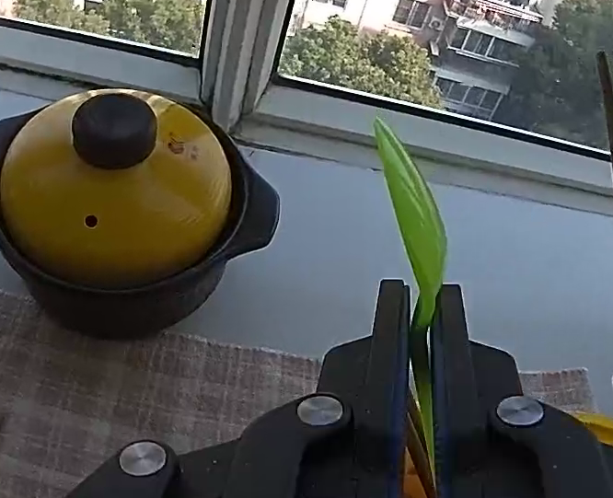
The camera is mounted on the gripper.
(1) The yellow-lidded black clay pot at pixel <120, 210> is how far from the camera, in cm? Tell me briefly.
Solution: Close to 29.1 centimeters.
(2) Between the yellow-lidded black clay pot at pixel <120, 210> and the point at <484, 98>, what's the distance, in cm? Tell me briefly.
Solution: About 37.0 centimeters, straight-line.
(3) What distance separates the point at <387, 417> from the camera, in cm? Tell me briefly.
Solution: Looks like 8.3 centimeters.
(4) Camera distance of the point at <288, 347>, in cm? Tell me briefly.
Solution: Depth: 37.1 centimeters.
(5) What's the z-distance of the point at <449, 327> from the camera, in cm? Answer in a sentence.
Solution: It's roughly 10.2 centimeters from the lens.
